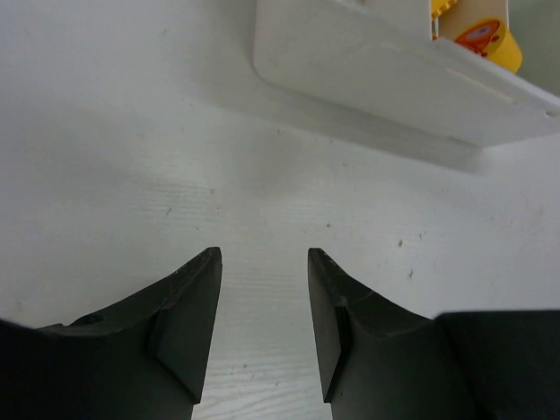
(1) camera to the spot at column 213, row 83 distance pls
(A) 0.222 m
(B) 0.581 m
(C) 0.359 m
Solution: A
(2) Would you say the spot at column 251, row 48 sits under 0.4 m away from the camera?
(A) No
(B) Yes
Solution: B
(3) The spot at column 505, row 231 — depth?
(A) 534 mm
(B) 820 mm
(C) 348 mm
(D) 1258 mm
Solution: C
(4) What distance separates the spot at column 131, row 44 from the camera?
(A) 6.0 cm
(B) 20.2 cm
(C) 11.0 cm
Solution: B
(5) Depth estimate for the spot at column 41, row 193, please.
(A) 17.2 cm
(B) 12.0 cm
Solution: A
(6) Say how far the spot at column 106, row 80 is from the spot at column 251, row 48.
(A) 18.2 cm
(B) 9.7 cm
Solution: B
